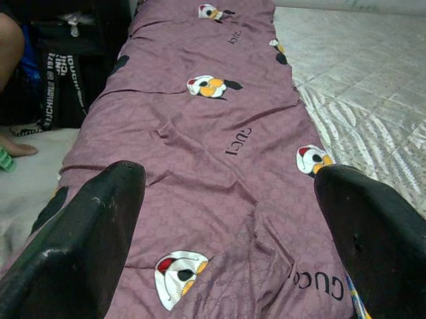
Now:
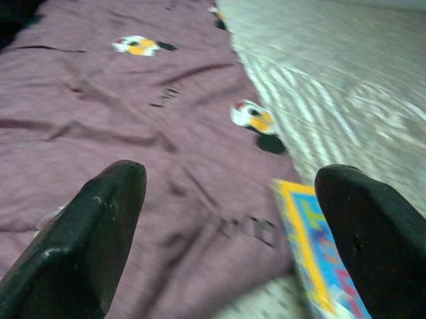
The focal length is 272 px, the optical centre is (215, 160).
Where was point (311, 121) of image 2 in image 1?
[372, 165]
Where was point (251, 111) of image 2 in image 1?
[315, 157]
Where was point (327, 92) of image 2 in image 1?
[388, 131]
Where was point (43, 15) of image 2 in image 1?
[127, 57]
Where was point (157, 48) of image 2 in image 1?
[225, 87]
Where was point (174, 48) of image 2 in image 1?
[240, 87]
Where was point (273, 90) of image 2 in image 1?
[333, 129]
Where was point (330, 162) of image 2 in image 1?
hidden
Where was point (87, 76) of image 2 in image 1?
[171, 123]
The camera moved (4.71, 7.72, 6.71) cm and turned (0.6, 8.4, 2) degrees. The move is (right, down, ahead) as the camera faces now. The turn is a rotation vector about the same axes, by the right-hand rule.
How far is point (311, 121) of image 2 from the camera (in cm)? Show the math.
In image 1: (372, 165)
Lens distortion: small
With the camera's turn undone = (372, 165) rotated by (-0.6, -8.4, -2) degrees = (323, 163)
Parallax in y = 163 - 121 = 42 px
Pixels from centre = 163 - 160 = 3 px
Depth = (focal length * move down - pixels from centre * move ahead) / parallax = (272 * 7.72 - 3 * 6.71) / 42 = (2099.84 - 20.13) / 42 = 2079.71 / 42 = 49.5 cm
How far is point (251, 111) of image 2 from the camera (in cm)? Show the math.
In image 1: (315, 157)
Lens distortion: small
With the camera's turn undone = (315, 157) rotated by (-0.6, -8.4, -2) degrees = (272, 157)
Parallax in y = 157 - 111 = 46 px
Pixels from centre = 157 - 160 = -3 px
Depth = (focal length * move down - pixels from centre * move ahead) / parallax = (272 * 7.72 - (-3) * 6.71) / 46 = (2099.84 - (-20.13)) / 46 = 2119.97 / 46 = 46.1 cm
